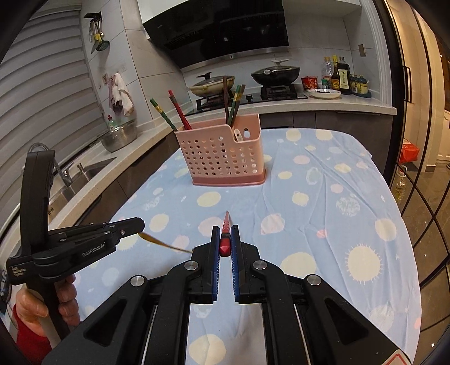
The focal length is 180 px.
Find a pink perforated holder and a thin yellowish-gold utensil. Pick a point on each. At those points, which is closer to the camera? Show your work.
Pink perforated holder: pixel (222, 157), depth ≈ 36.6 cm
Thin yellowish-gold utensil: pixel (166, 243), depth ≈ 30.2 cm
Depths: 30.2 < 36.6
Closer to the camera: thin yellowish-gold utensil
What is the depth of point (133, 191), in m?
0.70
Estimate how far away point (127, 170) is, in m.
0.66
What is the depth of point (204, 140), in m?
0.35
